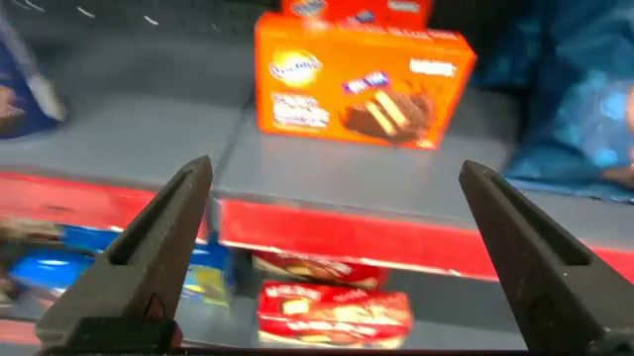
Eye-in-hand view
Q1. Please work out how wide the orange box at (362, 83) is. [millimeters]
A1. about 108 millimeters

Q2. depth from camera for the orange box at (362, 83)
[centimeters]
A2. about 28.7 centimeters

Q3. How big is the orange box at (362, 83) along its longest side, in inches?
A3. about 7.2 inches

